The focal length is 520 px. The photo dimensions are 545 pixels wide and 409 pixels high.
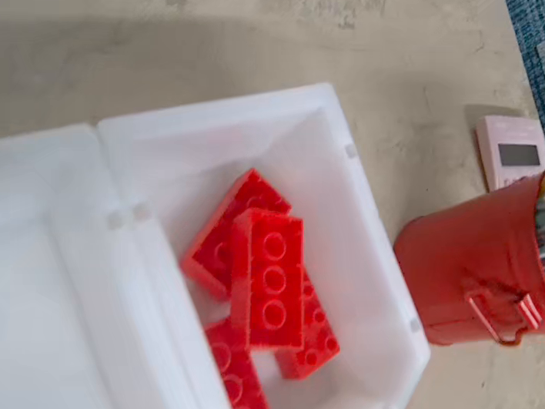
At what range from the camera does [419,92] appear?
421 mm

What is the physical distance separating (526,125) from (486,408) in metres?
0.243

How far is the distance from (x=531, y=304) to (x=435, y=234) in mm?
81

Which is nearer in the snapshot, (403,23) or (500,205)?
(500,205)

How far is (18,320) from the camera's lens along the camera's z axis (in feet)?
0.789

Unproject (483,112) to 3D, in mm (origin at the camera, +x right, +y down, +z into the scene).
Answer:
(194, -79, 461)

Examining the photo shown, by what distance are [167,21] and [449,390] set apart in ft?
0.973

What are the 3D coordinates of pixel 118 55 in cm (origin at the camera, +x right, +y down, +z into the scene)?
(-8.2, -7.5, 30.3)

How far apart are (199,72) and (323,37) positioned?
108 millimetres

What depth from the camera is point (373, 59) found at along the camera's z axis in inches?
15.94

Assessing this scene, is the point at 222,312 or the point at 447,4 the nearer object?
the point at 222,312

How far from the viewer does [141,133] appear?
208 mm

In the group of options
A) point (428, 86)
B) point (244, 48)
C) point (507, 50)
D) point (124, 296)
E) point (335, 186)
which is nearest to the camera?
point (124, 296)

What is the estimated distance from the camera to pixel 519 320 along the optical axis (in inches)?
11.07

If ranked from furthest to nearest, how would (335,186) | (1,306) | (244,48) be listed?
(244,48) → (335,186) → (1,306)

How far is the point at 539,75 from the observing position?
0.574 m

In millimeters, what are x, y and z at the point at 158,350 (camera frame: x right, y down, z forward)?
(-40, 50, 190)

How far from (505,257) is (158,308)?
0.628ft

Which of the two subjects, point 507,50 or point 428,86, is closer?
point 428,86

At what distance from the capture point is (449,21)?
0.470 meters

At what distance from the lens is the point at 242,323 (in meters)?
0.251

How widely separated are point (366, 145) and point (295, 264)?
142mm

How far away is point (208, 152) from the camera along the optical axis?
260 millimetres
